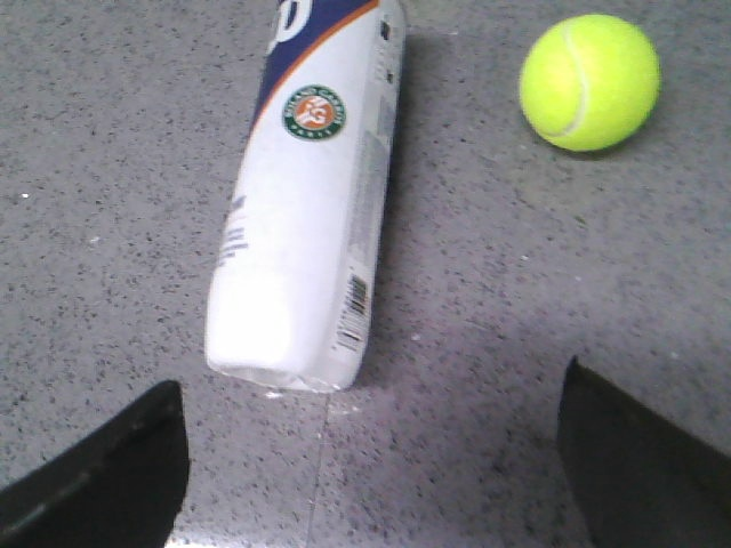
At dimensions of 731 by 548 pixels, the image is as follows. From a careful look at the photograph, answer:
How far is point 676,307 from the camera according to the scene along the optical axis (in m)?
0.273

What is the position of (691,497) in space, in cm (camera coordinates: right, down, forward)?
(4.2, 3.0, 7.2)

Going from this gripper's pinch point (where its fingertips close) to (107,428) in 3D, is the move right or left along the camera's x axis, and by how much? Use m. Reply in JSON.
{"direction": "left", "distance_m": 0.045}

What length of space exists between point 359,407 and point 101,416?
133 mm

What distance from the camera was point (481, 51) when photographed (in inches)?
13.63

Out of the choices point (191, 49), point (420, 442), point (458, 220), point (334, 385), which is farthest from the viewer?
point (191, 49)

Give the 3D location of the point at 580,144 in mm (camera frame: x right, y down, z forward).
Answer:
(110, -59, 285)

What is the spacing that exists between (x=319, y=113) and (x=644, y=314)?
7.18 inches

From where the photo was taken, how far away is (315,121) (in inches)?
10.09

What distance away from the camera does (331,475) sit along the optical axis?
10.41 inches

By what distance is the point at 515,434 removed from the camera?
26.1cm

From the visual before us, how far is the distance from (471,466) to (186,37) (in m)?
0.320

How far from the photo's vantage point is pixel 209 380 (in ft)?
0.948

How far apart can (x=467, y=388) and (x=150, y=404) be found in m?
0.196

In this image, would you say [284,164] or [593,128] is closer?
[284,164]

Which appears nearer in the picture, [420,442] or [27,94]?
[420,442]

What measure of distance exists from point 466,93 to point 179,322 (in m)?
0.211

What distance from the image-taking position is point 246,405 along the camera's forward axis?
0.925 ft

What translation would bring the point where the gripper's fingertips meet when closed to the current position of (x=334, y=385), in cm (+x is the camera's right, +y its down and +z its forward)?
(-1.5, 2.2, 12.6)

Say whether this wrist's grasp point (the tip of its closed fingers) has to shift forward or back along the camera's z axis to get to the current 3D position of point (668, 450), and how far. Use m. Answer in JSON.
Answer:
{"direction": "back", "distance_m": 0.036}

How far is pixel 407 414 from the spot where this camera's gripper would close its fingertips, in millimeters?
161

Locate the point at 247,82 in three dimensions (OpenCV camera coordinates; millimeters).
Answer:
(-73, -113, 359)

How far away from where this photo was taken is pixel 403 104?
33.8cm

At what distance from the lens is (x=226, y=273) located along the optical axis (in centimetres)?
23.8

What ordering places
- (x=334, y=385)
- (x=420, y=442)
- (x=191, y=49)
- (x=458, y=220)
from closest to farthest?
(x=334, y=385) < (x=420, y=442) < (x=458, y=220) < (x=191, y=49)

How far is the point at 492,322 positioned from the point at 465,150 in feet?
0.334
